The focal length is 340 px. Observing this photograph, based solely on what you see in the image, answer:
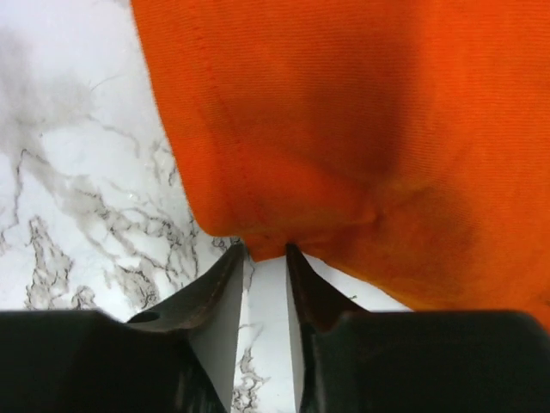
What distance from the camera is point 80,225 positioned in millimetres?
151

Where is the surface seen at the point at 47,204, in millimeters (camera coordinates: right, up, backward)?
(-101, 2, -146)

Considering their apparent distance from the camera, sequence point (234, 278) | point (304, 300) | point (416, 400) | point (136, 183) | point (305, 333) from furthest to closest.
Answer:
point (136, 183) → point (234, 278) → point (304, 300) → point (305, 333) → point (416, 400)

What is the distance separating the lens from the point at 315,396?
0.06 metres

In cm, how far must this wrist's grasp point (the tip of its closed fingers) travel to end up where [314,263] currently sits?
2.4

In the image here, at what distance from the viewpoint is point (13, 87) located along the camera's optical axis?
123 mm

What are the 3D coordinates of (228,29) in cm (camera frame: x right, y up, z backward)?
(-1.1, 4.0, -7.4)

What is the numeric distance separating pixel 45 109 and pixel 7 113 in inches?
0.62

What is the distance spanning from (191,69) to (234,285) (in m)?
0.07

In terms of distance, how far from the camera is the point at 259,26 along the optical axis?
0.07 meters

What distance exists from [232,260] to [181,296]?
0.118 feet

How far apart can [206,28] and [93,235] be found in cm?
11.6

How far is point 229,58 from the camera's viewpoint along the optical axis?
7.8 cm

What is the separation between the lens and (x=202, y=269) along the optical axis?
0.16 meters

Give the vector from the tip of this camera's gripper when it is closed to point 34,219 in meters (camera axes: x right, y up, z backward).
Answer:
(-0.103, 0.014, -0.001)

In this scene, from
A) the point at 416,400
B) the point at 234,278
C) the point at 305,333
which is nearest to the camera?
the point at 416,400

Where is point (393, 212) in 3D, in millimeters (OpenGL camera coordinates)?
(33, -1, -95)

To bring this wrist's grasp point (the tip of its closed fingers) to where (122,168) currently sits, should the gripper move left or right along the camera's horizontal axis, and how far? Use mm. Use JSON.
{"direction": "left", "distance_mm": 57}

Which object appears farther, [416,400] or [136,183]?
[136,183]

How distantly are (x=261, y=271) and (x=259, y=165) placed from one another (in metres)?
0.07

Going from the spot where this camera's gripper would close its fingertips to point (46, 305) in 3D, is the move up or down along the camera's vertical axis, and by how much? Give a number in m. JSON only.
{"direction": "down", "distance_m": 0.031}

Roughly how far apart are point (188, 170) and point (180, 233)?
0.195ft

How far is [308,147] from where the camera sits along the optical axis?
0.09 metres

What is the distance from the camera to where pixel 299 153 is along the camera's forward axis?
3.58 inches

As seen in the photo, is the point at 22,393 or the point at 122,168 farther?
the point at 122,168

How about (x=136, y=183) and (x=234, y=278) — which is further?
(x=136, y=183)

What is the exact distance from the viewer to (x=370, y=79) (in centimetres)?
7.4
